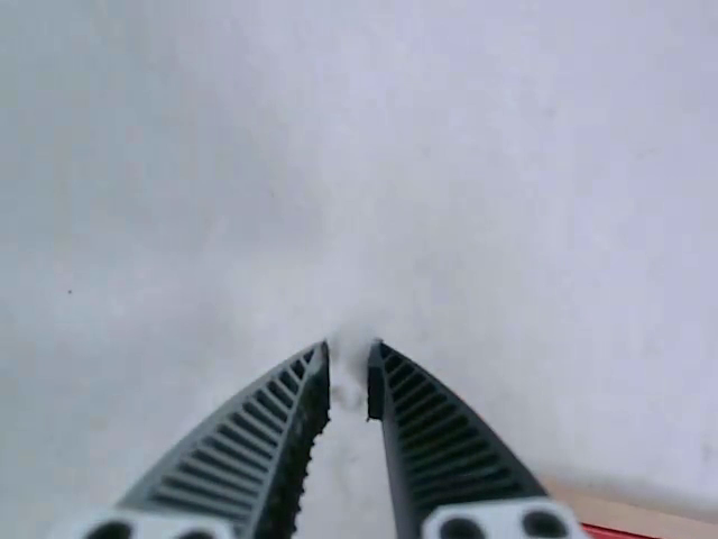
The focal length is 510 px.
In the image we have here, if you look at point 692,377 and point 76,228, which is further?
point 692,377

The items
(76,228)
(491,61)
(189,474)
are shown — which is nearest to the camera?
(189,474)

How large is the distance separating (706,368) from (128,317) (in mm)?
201

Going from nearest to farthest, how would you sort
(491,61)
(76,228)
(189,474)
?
1. (189,474)
2. (76,228)
3. (491,61)

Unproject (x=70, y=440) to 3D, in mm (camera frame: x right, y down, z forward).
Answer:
(-85, 50, 150)

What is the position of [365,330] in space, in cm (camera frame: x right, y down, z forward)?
(0.2, 2.0, 16.5)

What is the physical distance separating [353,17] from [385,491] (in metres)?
0.15

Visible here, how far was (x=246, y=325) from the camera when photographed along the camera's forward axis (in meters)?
0.16

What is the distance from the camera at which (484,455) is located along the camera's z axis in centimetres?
9.1

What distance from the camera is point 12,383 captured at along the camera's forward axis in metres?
0.15

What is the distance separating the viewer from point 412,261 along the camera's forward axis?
167 mm

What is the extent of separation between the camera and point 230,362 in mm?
157

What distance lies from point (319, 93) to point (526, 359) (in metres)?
0.11

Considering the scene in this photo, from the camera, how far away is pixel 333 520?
6.47 inches

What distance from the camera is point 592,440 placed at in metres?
0.18

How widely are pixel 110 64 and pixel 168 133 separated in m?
0.03

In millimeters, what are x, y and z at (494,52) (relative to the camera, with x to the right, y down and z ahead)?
(45, -72, 170)

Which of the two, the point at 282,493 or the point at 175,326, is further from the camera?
the point at 175,326

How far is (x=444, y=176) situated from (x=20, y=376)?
14.2 centimetres

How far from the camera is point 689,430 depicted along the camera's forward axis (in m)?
0.19

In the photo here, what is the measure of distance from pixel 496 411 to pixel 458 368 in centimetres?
2.0

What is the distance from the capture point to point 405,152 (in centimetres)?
16.5

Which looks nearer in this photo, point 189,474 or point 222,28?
point 189,474
